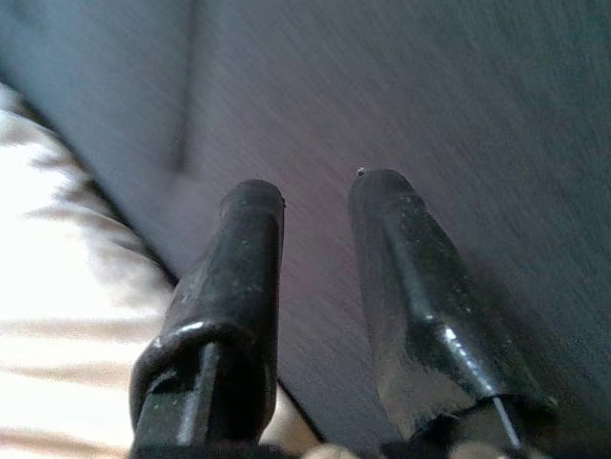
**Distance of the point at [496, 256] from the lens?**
That's 14.0 centimetres.

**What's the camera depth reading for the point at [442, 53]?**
Around 13.1 centimetres.

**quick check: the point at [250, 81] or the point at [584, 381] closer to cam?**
The nearer one is the point at [584, 381].

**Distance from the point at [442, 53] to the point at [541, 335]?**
Straight line: 10.8 centimetres.

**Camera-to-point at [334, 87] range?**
Its depth is about 16.2 centimetres.

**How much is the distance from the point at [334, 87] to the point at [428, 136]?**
~4.6 centimetres

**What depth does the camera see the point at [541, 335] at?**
Roughly 14.1 centimetres.

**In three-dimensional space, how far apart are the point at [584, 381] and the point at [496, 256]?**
Estimated: 5.5 centimetres.

